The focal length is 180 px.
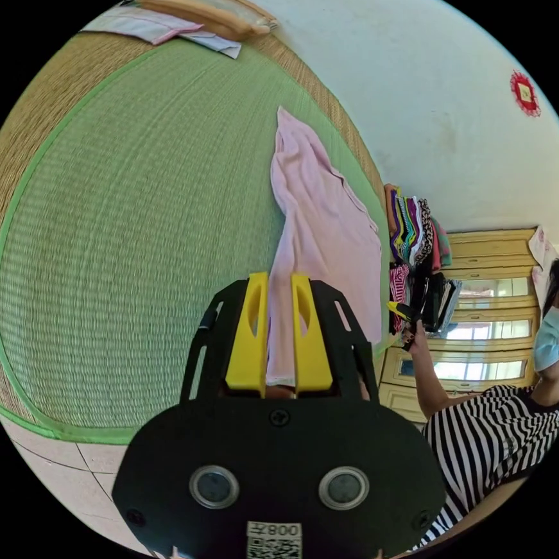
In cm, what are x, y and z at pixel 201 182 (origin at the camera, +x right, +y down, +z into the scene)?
(-9.3, -11.6, 18.9)

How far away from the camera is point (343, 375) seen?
6.3cm

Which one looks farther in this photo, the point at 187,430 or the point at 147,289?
the point at 147,289

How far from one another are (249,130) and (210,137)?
86mm

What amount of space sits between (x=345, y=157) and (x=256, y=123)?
442 millimetres

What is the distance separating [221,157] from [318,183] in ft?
0.766

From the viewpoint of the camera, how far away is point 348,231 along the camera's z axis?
48.0 centimetres

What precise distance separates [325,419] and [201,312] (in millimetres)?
177

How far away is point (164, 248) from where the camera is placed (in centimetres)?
16.1

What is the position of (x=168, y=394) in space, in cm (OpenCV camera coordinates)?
(-12.0, 12.3, 15.0)

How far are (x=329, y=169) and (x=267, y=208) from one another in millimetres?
261

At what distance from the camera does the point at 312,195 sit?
35.5 cm

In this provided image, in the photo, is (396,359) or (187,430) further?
(396,359)

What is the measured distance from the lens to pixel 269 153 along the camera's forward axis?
27.6cm

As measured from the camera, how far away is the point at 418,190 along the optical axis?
3.469ft

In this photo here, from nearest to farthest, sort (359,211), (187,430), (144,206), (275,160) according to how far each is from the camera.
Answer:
(187,430)
(144,206)
(275,160)
(359,211)

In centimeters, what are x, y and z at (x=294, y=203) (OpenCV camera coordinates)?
(2.6, -12.9, 29.2)

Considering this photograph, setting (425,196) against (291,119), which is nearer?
(291,119)

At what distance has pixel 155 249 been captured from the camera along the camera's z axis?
0.154m

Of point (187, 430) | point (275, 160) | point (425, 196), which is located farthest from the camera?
point (425, 196)

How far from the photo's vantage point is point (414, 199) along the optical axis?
971 mm

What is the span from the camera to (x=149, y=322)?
0.147 m

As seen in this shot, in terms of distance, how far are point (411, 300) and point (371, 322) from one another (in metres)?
1.023
